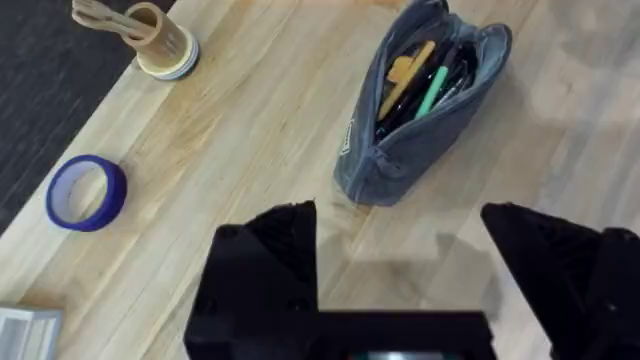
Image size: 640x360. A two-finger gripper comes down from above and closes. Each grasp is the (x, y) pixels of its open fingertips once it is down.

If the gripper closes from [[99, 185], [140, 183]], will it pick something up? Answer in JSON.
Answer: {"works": true}

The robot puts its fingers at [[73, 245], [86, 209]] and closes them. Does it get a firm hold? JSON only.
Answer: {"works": true}

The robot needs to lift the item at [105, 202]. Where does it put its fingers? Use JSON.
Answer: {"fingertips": [[71, 238], [82, 213]]}

